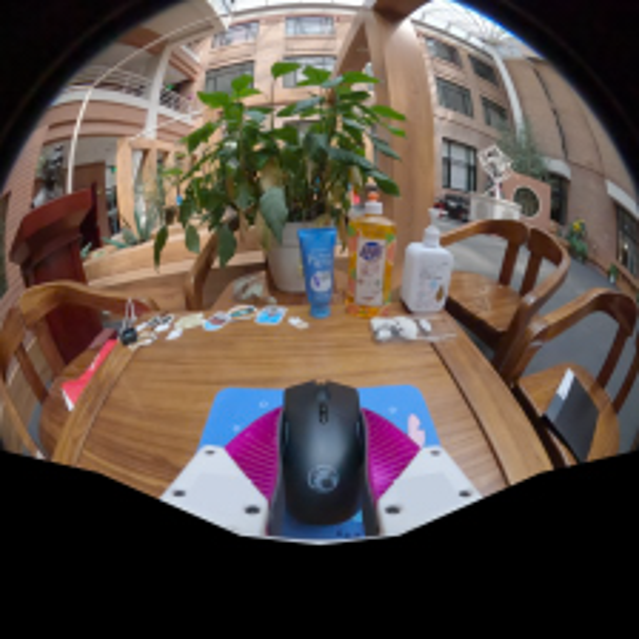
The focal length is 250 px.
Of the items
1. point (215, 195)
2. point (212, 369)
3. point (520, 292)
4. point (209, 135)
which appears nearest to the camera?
point (212, 369)

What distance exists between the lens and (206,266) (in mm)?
851

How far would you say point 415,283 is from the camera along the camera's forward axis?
0.430 m

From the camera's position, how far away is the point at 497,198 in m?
4.077

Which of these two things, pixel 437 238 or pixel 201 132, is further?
pixel 201 132

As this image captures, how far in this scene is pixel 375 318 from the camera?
0.438m

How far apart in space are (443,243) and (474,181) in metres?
7.683

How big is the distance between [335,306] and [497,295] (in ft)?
2.919

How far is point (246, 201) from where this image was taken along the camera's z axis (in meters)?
0.664

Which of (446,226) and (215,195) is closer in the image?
(215,195)

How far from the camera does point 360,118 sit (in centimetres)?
62.3

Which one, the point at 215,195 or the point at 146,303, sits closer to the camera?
the point at 146,303

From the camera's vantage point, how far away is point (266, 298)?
0.909 metres

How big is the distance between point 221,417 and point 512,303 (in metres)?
1.134

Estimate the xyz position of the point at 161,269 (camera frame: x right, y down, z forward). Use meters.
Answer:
(-1.109, -0.344, 1.465)

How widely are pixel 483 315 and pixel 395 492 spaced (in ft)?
2.919

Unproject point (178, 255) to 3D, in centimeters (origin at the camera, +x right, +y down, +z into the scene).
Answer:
(-112.7, -50.5, 171.3)

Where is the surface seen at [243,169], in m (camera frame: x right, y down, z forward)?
(-0.243, -0.476, 0.668)

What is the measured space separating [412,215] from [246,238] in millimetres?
1075

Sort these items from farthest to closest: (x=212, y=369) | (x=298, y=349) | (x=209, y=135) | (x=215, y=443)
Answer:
(x=209, y=135) → (x=298, y=349) → (x=212, y=369) → (x=215, y=443)

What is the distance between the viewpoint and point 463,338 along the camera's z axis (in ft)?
1.251

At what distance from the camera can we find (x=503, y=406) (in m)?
0.246

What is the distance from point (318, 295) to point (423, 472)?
1.225 feet
